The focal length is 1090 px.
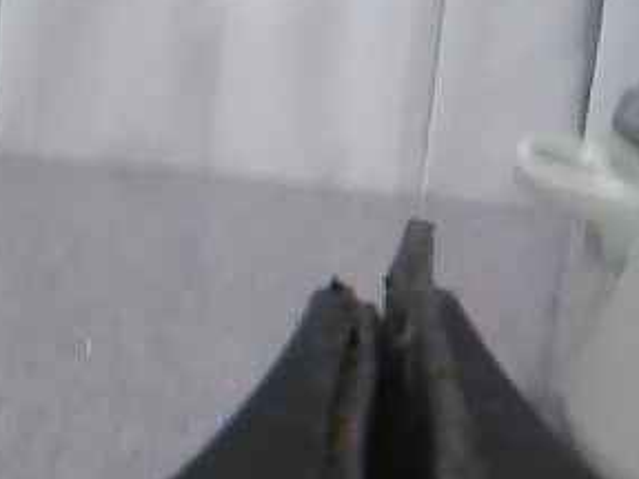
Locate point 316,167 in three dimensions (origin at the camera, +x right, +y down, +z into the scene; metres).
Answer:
(-0.003, -0.054, 0.818)

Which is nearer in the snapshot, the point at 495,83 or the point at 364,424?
the point at 364,424

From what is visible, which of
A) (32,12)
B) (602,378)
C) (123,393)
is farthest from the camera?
(32,12)

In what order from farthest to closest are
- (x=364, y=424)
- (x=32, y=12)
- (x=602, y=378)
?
(x=32, y=12) → (x=602, y=378) → (x=364, y=424)

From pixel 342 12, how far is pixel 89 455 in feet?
1.456

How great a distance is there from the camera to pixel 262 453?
86 millimetres

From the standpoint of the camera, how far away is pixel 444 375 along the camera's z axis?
10.4cm

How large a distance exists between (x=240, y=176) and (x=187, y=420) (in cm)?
39.6

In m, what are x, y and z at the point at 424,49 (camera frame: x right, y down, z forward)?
(0.076, -0.137, 0.779)

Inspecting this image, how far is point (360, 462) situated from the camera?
99mm

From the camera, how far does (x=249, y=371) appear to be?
19.46 inches

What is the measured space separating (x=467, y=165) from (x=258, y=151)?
157 millimetres

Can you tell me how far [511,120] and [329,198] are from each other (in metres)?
0.147

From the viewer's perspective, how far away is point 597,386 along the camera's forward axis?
1.274 feet

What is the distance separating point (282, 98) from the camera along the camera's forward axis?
0.801 m

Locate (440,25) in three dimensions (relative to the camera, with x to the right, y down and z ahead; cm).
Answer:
(8.7, -15.4, 77.3)

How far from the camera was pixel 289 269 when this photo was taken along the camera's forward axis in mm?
634

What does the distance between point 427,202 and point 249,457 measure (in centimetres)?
71.6

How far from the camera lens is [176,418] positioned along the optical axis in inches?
17.57

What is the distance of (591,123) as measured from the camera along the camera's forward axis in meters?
0.789

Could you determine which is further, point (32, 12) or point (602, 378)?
point (32, 12)

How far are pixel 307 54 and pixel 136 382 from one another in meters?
0.375

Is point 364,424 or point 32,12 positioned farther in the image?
point 32,12
